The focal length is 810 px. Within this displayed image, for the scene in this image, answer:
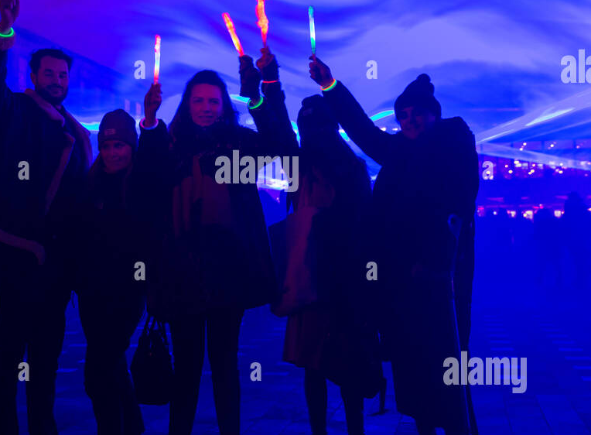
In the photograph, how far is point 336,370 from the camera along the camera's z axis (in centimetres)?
398

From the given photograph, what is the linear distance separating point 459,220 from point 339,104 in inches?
38.6

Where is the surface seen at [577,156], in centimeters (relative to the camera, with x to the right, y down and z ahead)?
(1509, -326, 4408)

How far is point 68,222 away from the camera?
396cm

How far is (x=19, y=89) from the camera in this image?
3799 centimetres

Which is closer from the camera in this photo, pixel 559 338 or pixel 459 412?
pixel 459 412

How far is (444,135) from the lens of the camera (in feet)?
13.6

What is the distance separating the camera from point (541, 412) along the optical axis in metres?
5.89

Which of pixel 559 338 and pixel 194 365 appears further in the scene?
pixel 559 338

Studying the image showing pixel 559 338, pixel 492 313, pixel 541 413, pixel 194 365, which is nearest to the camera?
pixel 194 365

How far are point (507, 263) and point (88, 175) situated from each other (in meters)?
21.2

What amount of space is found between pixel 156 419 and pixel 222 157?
252 cm

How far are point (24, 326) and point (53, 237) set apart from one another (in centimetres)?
45

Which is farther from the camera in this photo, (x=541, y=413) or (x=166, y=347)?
(x=541, y=413)

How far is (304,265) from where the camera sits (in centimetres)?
402

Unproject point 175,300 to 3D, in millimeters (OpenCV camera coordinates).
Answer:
(-553, 384, 3721)

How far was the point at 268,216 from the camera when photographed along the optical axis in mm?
13596

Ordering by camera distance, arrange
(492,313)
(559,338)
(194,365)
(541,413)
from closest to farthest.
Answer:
(194,365)
(541,413)
(559,338)
(492,313)

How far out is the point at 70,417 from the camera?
18.6 feet

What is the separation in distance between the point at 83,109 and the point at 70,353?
3277cm

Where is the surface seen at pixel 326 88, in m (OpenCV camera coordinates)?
(0.17, -0.72, 4.50)

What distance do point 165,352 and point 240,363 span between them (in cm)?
416

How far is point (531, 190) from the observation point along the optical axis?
3435 cm
